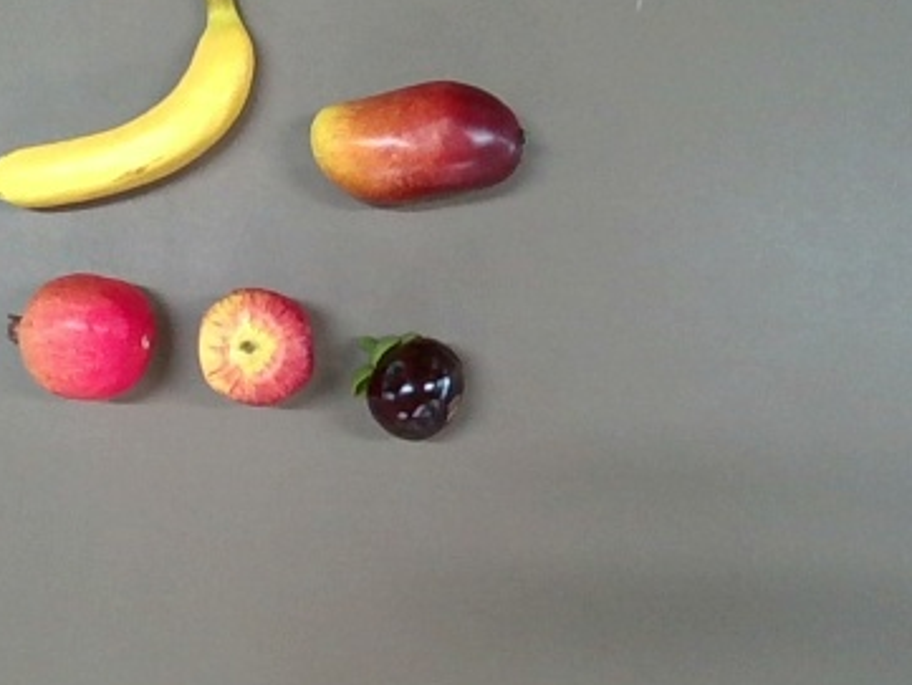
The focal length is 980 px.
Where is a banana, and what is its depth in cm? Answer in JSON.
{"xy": [137, 130], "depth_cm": 58.0}
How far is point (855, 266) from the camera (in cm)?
59.5
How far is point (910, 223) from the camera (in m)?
0.590
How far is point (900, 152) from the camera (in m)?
0.587
